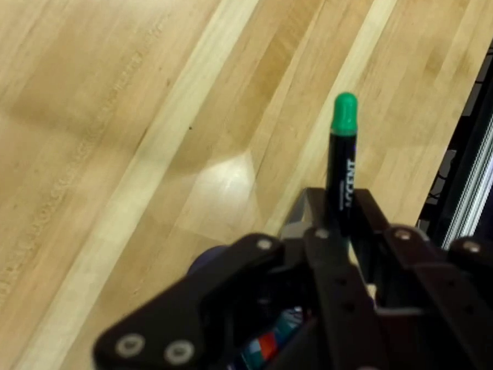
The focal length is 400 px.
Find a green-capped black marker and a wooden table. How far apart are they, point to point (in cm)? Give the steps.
Green-capped black marker: at (343, 159), depth ≈ 14.9 cm
Wooden table: at (164, 113), depth ≈ 29.5 cm
Difference in the image plane ≈ 11.1 cm
Depth difference = 29.5 − 14.9 = 14.6 cm
Distance = √(difference in the image plane² + depth difference²) = √(11.1² + 14.6²) = 18.3 cm
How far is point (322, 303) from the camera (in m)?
0.088
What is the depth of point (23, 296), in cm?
25.5
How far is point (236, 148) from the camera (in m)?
0.333
